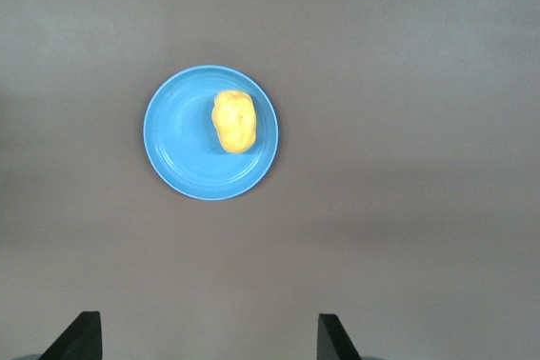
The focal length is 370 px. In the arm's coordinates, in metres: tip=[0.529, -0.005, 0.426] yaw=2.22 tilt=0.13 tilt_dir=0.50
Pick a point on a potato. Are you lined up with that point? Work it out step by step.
Potato: at (233, 120)
Going straight down, the gripper lands at: (232, 161)
Error right in the image ≈ 0.003 m
Error up in the image ≈ 0.064 m
Image right, in the arm's axes = (cos(yaw), sin(yaw)) = (cos(2.22), sin(2.22)) = (-0.605, 0.797)
Image up, in the arm's axes = (-sin(yaw), cos(yaw)) = (-0.797, -0.605)
Move = error right * image right + error up * image up = 0.003 * (-0.605, 0.797) + 0.064 * (-0.797, -0.605) = (-0.053, -0.036) m
New position = tip + move = (0.529, -0.005) + (-0.053, -0.036) = (0.476, -0.041) m
Length of the move = sqrt((-0.053)^2 + (-0.036)^2) = 0.064 m
Lined up (within 0.02 m)? 0.064 >= 0.02, so no
